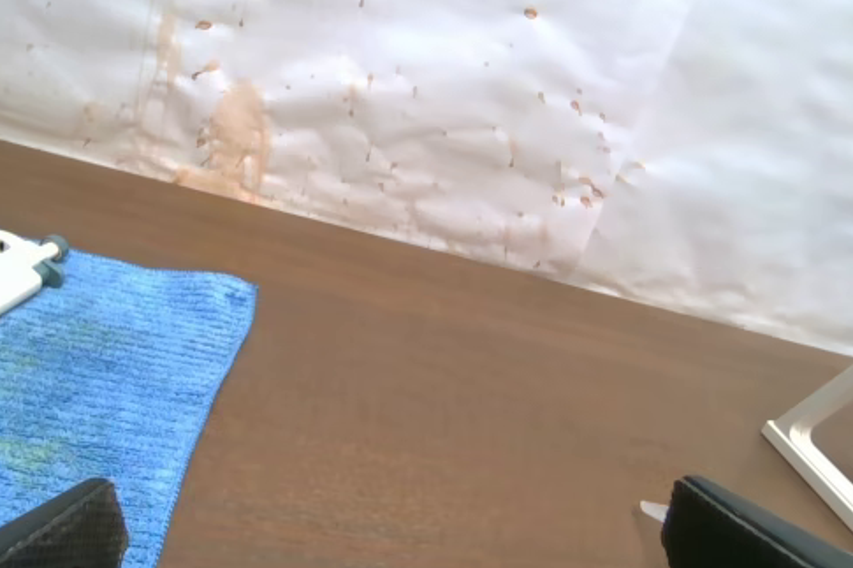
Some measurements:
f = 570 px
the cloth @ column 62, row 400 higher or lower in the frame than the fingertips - Higher.
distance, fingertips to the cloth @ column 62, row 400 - 28 cm.
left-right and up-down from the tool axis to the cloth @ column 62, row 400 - Left: 19 cm and down: 11 cm.
